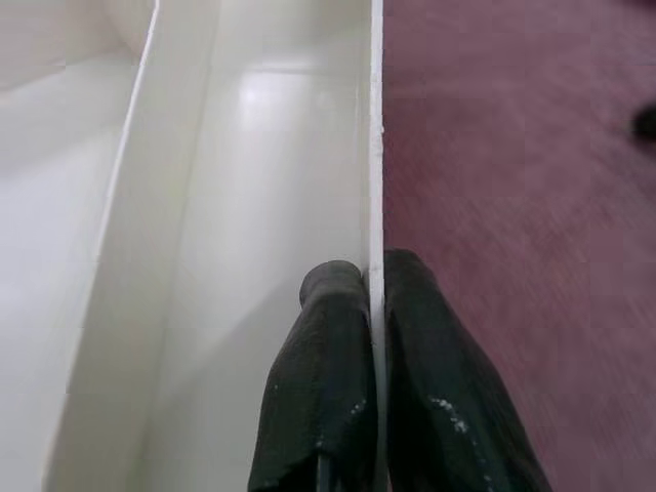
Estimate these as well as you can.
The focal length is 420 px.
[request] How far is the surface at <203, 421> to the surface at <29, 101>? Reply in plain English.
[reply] Looks like 17.9 cm.
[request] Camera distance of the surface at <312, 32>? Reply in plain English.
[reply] I'd estimate 19.1 cm.
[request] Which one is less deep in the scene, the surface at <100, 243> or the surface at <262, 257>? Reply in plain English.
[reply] I'd say the surface at <100, 243>.
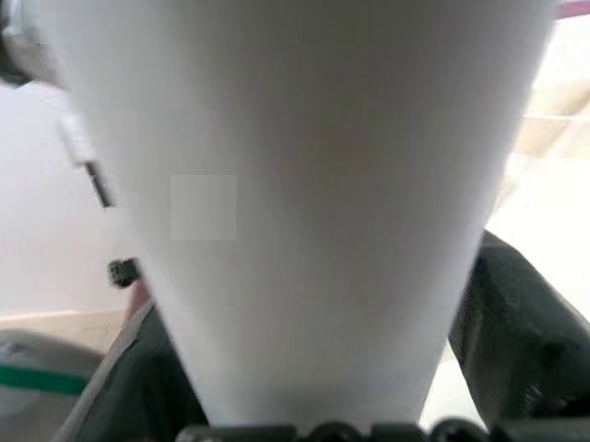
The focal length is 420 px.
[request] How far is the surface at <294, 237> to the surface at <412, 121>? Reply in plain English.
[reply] Looks like 1.9 cm.
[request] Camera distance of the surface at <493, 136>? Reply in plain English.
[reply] I'd estimate 4.8 cm.
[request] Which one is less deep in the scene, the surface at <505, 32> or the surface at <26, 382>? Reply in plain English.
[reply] I'd say the surface at <505, 32>.
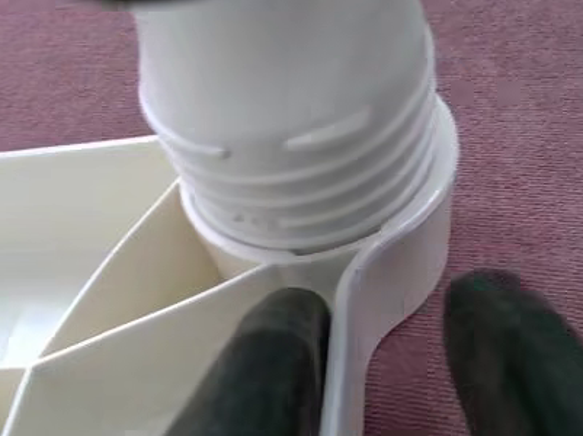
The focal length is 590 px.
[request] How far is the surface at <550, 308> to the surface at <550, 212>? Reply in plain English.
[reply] Looks like 7.0 cm.
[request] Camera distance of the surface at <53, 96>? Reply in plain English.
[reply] I'd estimate 22.5 cm.
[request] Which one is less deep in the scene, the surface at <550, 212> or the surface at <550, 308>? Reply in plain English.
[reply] I'd say the surface at <550, 308>.
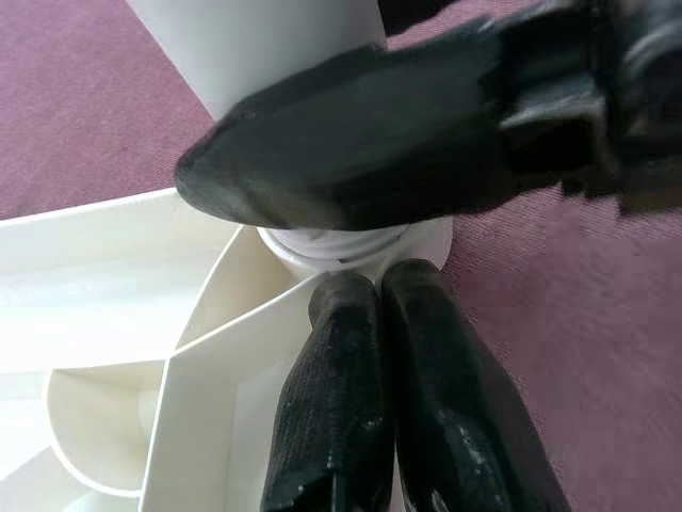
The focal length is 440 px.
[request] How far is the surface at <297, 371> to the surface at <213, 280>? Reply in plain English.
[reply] Looks like 6.4 cm.
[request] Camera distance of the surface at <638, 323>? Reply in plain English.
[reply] I'd estimate 10.6 cm.
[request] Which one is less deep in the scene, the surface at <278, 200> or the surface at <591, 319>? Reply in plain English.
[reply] I'd say the surface at <278, 200>.
